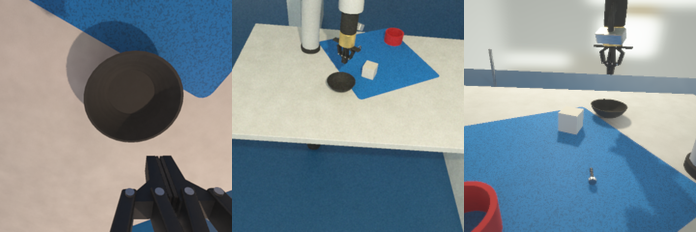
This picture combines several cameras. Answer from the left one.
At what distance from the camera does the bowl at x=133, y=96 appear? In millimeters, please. 232 millimeters
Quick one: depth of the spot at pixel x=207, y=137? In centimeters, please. 26.9 centimeters
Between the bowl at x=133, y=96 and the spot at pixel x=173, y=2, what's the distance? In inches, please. 4.4 inches
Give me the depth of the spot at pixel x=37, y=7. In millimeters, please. 187 millimeters
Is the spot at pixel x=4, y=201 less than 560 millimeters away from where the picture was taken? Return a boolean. True
